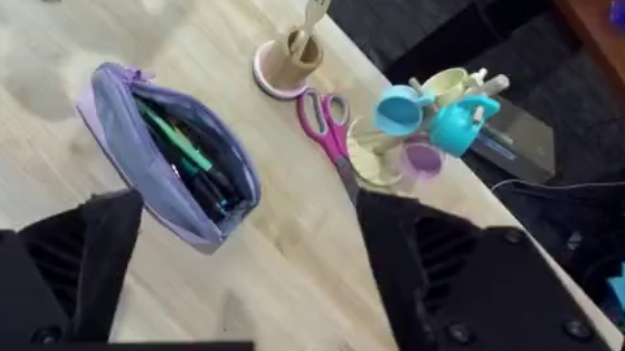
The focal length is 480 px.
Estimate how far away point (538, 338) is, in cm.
10.4
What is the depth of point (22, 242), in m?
0.138
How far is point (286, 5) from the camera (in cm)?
66.7
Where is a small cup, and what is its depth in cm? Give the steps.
Position in the image: (399, 109)
Edges: (390, 134), (412, 88)
Size in the image = √((412 - 390)² + (134 - 88)²) = 51 px
Real size ≈ 6.0 cm
Depth = focal length · real size / size in the image = 480 · 6.0 / 51 = 56.5 cm
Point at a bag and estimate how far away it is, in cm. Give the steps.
Position in the image: (107, 107)
Edges: (93, 74), (239, 220)
Size in the image = √((239 - 93)² + (220 - 74)²) = 206 px
Real size ≈ 20.7 cm
Depth = focal length · real size / size in the image = 480 · 20.7 / 206 = 48.2 cm
